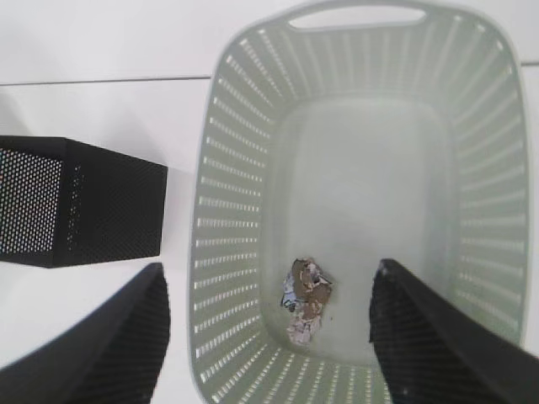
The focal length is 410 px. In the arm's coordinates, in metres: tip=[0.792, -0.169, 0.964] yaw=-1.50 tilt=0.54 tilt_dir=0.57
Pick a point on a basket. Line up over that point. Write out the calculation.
Basket: at (228, 218)
Going straight down, the gripper lands at: (329, 233)
Error right in the image ≈ -0.057 m
Error up in the image ≈ 0.011 m
Image right, in the arm's axes = (cos(yaw), sin(yaw)) = (cos(-1.50), sin(-1.50)) = (0.071, -0.997)
Image up, in the arm's axes = (-sin(yaw), cos(yaw)) = (0.997, 0.071)
Move = error right · image right + error up · image up = -0.057 · (0.071, -0.997) + 0.011 · (0.997, 0.071) = (0.007, 0.058) m
New position = tip + move = (0.792, -0.169) + (0.007, 0.058) = (0.799, -0.111) m
Length of the move = √(0.007² + 0.058²) = 0.058 m
Lined up before moving (within 0.02 m)? 0.058 ≥ 0.02, so no
